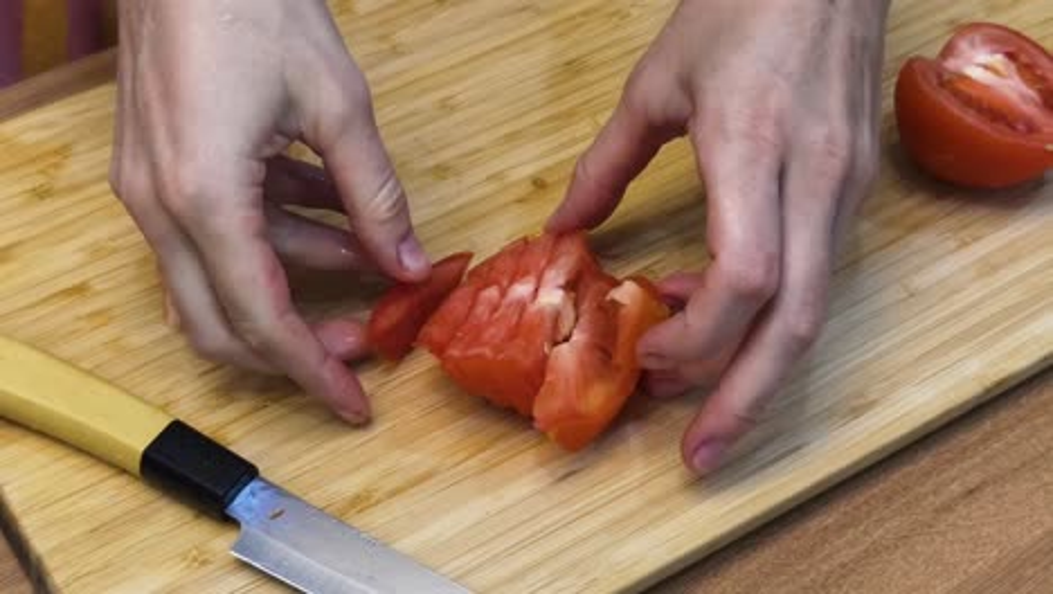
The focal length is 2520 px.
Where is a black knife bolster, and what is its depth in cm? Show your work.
Pixel: (194, 469)
Edge pixels: (147, 446), (241, 489)
Size in pixels = sqrt((241 - 147)**2 + (489 - 446)**2) = 103 px
Actual size ~ 2.7 cm
Distance from the camera = focal length * actual size / size in pixels = 2520 * 2.7 / 103 = 66.1 cm
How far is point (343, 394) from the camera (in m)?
0.67
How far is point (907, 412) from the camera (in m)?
0.69
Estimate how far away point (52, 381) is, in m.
0.67
